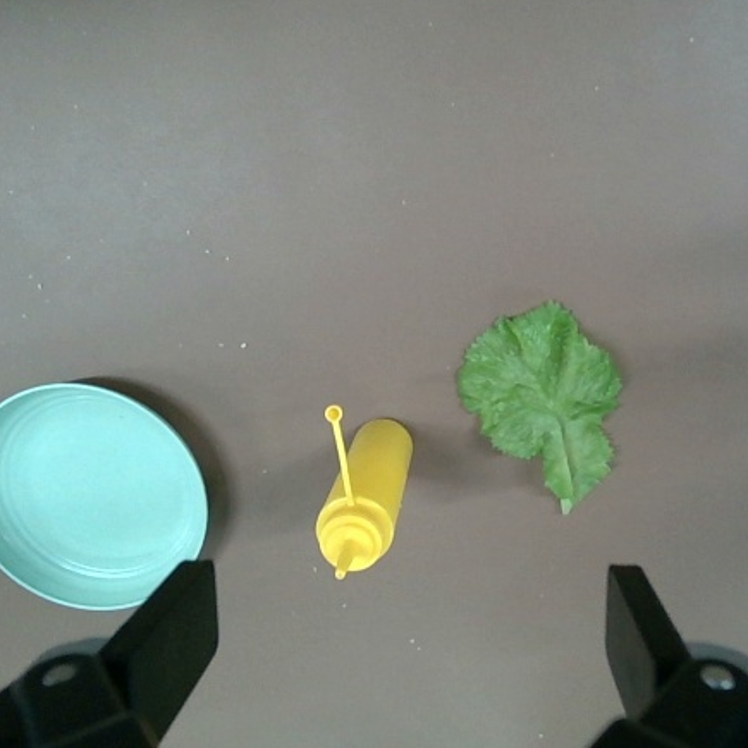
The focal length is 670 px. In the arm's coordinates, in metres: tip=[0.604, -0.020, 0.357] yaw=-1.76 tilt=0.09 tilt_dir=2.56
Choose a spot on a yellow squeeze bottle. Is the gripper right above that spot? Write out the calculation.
Yellow squeeze bottle: pixel (356, 523)
Spot straight below the gripper: (459, 323)
Error right in the picture ≈ -0.057 m
Error up in the picture ≈ -0.093 m
Picture right, in the arm's axes = (cos(yaw), sin(yaw)) = (cos(-1.76), sin(-1.76)) = (-0.188, -0.982)
Picture up, in the arm's axes = (-sin(yaw), cos(yaw)) = (0.982, -0.188)
Move = error right × picture right + error up × picture up = -0.057 × (-0.188, -0.982) + (-0.093) × (0.982, -0.188) = (-0.081, 0.073) m
Goal = tip + move = (0.604, -0.020) + (-0.081, 0.073) = (0.523, 0.053) m
Distance to move = √((-0.081)² + 0.073²) = 0.109 m
Lined up (within 0.02 m)? 0.109 ≥ 0.02, so no
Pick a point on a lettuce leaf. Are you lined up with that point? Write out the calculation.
Lettuce leaf: pixel (539, 386)
Spot straight below the gripper: (459, 323)
Error right in the picture ≈ 0.061 m
Error up in the picture ≈ -0.047 m
Picture right, in the arm's axes = (cos(yaw), sin(yaw)) = (cos(-1.76), sin(-1.76)) = (-0.188, -0.982)
Picture up, in the arm's axes = (-sin(yaw), cos(yaw)) = (0.982, -0.188)
Move = error right × picture right + error up × picture up = 0.061 × (-0.188, -0.982) + (-0.047) × (0.982, -0.188) = (-0.058, -0.051) m
Goal = tip + move = (0.604, -0.020) + (-0.058, -0.051) = (0.546, -0.071) m
Distance to move = √((-0.058)² + (-0.051)²) = 0.077 m
Lined up (within 0.02 m)? 0.077 ≥ 0.02, so no
